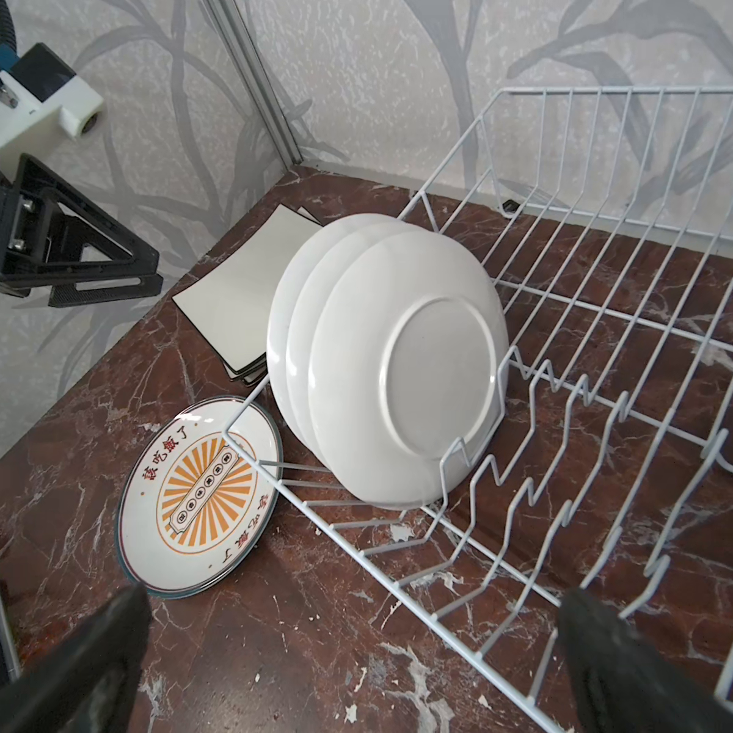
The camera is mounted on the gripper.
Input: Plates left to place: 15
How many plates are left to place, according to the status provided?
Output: There are 15 plates left to place.
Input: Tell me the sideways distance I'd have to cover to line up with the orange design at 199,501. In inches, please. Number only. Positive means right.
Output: -6.0
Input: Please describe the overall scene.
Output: Several plain plates stand upright in a wire dish rack on a dark reddish-brown, marbled surface. A decorated plate with Chinese characters lies to the left of the rack, near some flat, pale square items. Part of a black and white mechanical device is visible at the upper left.
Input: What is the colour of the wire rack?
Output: White
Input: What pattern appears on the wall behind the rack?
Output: Grey leaf-like plant shapes
